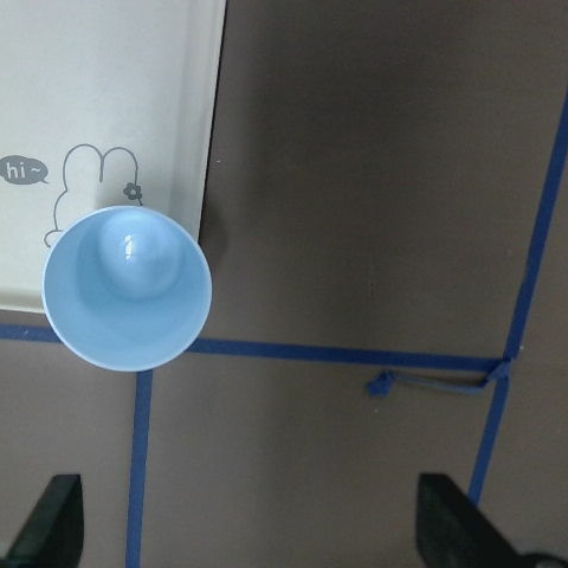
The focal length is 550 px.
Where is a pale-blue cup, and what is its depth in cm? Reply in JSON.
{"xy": [127, 288], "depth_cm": 32.6}
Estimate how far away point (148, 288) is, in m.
0.327
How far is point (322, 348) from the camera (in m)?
0.352
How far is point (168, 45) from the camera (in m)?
0.297
